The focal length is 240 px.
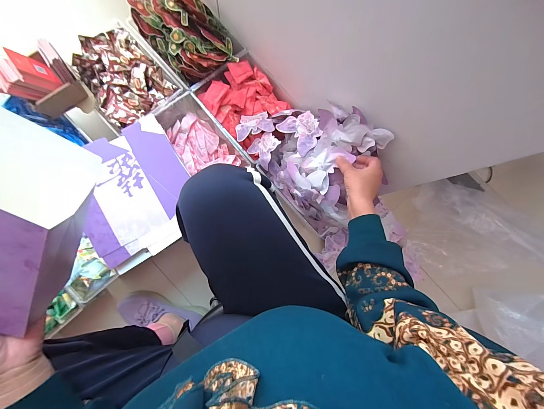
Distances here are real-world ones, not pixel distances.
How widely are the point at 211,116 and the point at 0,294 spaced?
51.1 cm

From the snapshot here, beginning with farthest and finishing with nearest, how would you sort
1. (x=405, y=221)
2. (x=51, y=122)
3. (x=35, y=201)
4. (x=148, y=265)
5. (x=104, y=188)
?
(x=405, y=221), (x=148, y=265), (x=51, y=122), (x=104, y=188), (x=35, y=201)

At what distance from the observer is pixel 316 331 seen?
8.73 inches

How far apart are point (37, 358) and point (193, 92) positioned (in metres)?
0.578

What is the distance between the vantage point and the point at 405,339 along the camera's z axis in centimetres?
21.4

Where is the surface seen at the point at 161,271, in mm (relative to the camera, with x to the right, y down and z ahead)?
(-321, 194, 691)

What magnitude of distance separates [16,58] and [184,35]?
34.5 centimetres

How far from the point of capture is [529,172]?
749 mm

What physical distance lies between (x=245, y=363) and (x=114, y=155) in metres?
0.495

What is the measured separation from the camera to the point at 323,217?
57.6 cm

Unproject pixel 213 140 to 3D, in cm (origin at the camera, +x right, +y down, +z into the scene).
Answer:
(-16.5, -17.9, 66.6)

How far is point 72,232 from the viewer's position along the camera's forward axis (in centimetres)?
24.9

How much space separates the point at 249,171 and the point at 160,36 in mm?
519

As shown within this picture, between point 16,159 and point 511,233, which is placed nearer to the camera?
point 16,159

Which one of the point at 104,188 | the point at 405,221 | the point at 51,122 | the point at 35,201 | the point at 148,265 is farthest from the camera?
the point at 405,221

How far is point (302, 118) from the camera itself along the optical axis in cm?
55.1

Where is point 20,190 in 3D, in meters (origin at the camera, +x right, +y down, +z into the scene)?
(-0.364, -0.021, 0.344)

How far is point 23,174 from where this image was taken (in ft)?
1.132

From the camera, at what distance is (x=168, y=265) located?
695 mm

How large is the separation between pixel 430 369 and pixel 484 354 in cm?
5.3

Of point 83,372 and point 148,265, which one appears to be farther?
point 148,265

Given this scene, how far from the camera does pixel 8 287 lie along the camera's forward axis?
216 millimetres

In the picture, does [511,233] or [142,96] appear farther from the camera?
[142,96]
